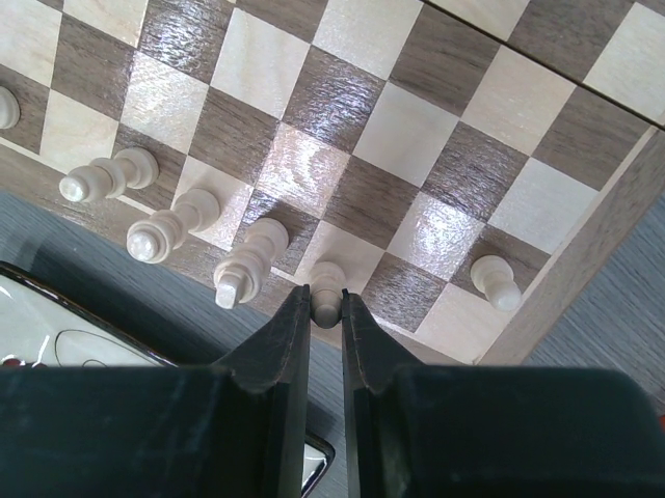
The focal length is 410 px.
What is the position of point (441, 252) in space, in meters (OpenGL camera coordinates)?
(0.045, -0.002, -0.171)

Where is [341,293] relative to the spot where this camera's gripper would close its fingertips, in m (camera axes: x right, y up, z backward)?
(0.005, 0.002, -0.001)

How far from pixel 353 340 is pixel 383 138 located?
9.0 centimetres

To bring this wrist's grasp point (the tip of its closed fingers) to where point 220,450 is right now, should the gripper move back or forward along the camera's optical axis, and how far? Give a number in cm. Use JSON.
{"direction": "back", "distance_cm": 11.0}

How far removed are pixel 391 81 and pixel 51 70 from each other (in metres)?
0.135

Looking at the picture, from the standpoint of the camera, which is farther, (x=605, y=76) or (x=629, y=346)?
(x=629, y=346)

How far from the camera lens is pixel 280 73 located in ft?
0.499

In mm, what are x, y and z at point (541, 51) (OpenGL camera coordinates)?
(72, 69, -140)

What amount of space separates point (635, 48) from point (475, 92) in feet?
0.174

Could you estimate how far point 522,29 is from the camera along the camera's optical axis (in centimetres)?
13.8

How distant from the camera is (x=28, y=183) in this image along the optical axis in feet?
0.592

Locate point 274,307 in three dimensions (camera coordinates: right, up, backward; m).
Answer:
(-0.028, -0.028, -0.190)

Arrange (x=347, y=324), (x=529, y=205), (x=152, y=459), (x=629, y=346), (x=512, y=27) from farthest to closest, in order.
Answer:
1. (x=629, y=346)
2. (x=529, y=205)
3. (x=512, y=27)
4. (x=347, y=324)
5. (x=152, y=459)

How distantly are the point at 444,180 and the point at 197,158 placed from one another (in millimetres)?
100

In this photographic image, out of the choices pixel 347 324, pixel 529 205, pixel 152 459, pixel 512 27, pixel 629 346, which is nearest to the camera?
pixel 152 459

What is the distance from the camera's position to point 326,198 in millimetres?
168

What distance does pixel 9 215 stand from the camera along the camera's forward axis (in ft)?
0.708

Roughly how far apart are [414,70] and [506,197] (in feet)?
0.199

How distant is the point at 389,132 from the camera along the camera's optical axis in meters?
0.155

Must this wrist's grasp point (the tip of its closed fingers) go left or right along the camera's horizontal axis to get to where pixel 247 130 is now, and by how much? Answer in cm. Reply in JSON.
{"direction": "left", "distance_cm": 3.1}

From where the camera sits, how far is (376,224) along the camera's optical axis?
0.169m

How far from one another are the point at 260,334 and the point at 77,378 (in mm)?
66

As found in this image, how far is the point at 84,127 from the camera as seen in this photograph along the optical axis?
0.168 metres

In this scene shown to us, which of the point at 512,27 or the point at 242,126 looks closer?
the point at 512,27

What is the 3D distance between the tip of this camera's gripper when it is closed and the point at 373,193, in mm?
47

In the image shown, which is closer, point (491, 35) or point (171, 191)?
point (491, 35)

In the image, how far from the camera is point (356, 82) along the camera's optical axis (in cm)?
15.0
